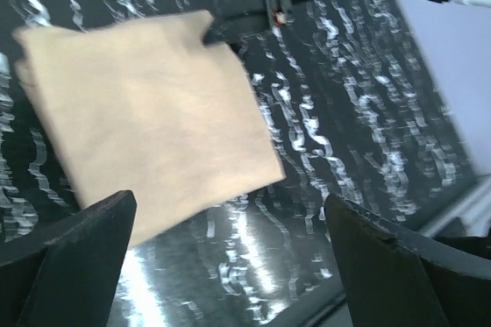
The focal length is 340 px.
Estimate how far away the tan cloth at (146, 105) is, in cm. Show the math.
Actual span ≈ 21.6 cm
Edge pixels: (111, 27), (195, 213)
Apparent span = √((195 − 111)² + (213 − 27)²) = 204 px
Distance = focal length × actual span ÷ apparent span = 340 × 21.6 ÷ 204 = 36.0 cm
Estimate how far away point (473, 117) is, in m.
0.749
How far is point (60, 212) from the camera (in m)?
0.321
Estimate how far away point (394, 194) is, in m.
0.565
